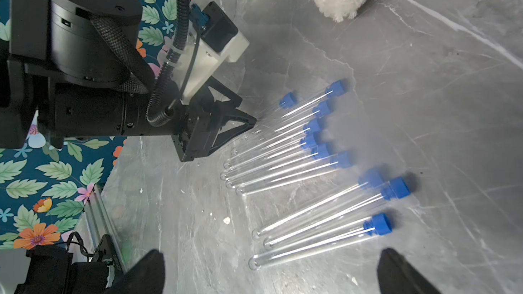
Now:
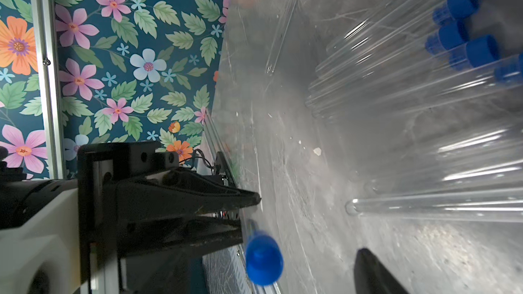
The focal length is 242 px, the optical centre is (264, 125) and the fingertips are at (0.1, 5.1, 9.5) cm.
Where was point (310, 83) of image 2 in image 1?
[226, 160]
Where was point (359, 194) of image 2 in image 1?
[259, 250]
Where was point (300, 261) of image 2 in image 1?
out of view
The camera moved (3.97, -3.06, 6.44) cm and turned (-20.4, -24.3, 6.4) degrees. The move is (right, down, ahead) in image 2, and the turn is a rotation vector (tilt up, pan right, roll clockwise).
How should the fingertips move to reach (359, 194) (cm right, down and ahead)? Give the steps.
Same point in image 1: (259, 250)
Lens distortion: small, but non-square pixels can throw off triangulation
Depth by eye ≈ 21.3 cm
Right of the camera ≈ 8.4 cm
Down from the camera ≈ 5.6 cm
Offset = (right, down, depth) - fingertips = (8.4, 5.6, 21.3) - (0.1, 5.1, 9.5) = (8.3, 0.5, 11.8) cm
Would the fingertips close on that exact spot? no
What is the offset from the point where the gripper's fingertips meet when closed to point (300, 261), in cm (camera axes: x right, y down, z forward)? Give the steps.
Same point in image 1: out of view, so can't triangulate
Depth by eye ≈ 28.6 cm
Right of the camera ≈ 4.3 cm
Down from the camera ≈ 15.1 cm
Offset = (right, down, depth) - fingertips = (4.3, 15.1, 28.6) - (0.1, 5.1, 9.5) = (4.2, 10.0, 19.1) cm
Would the fingertips close on that exact spot? no
